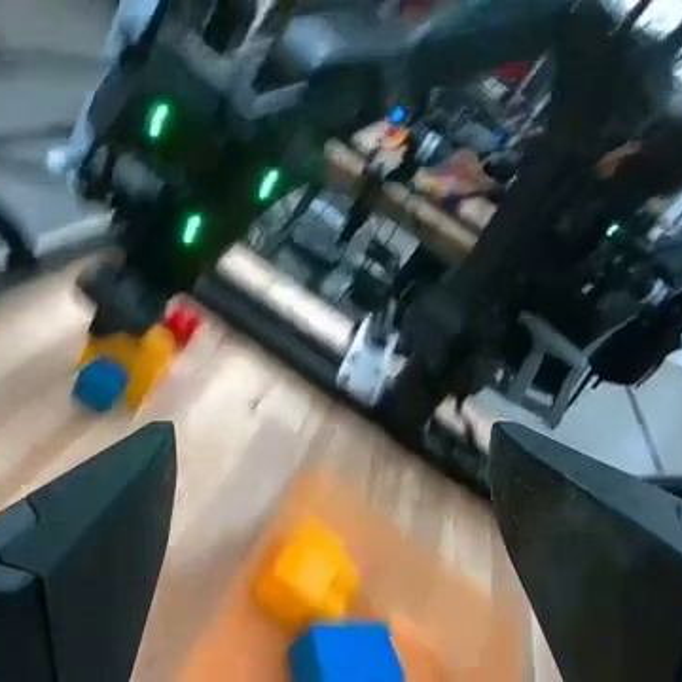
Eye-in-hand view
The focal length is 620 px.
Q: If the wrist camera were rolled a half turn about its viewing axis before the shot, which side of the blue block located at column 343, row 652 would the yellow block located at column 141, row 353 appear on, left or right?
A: Right
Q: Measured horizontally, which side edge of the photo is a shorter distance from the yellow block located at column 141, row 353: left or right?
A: Left
